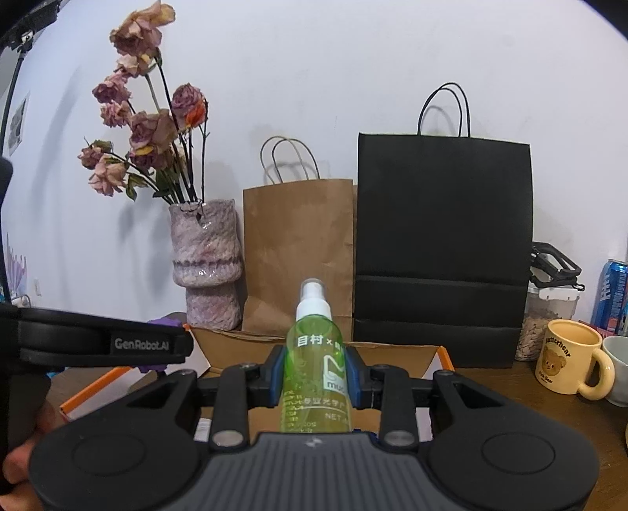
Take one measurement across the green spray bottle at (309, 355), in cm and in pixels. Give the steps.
Real size ≈ 2.6 cm
Edges: (286, 355), (344, 355)
Size in pixels = 344 - 286 = 58 px
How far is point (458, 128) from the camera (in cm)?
40.2
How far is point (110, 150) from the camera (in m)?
0.466
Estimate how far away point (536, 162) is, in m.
0.370
